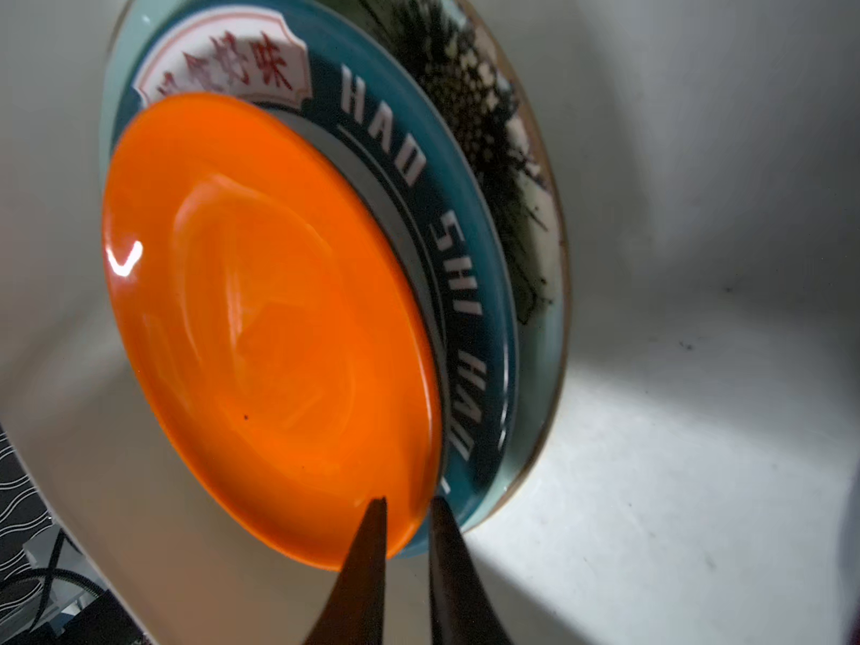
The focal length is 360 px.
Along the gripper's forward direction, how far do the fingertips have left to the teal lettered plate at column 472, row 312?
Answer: 15 millimeters along the approach axis.
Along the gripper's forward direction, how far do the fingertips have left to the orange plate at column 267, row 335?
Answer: 52 millimeters along the approach axis.
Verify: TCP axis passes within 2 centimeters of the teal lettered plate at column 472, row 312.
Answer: no
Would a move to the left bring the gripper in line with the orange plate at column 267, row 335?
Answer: yes
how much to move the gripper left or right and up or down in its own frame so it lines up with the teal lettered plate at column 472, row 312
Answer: Move 17 millimeters right and 49 millimeters up.
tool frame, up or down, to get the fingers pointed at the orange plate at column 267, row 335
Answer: You'd move up.
